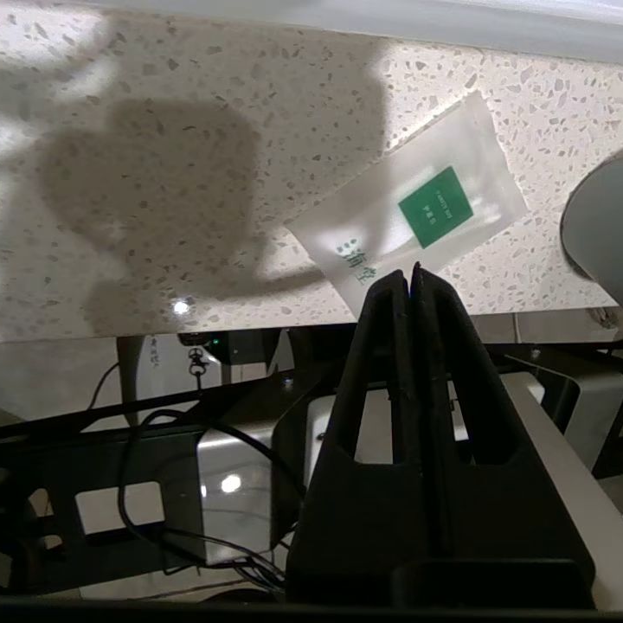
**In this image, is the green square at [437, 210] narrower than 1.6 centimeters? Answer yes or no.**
no

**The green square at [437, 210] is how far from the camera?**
Depth: 0.248 meters.

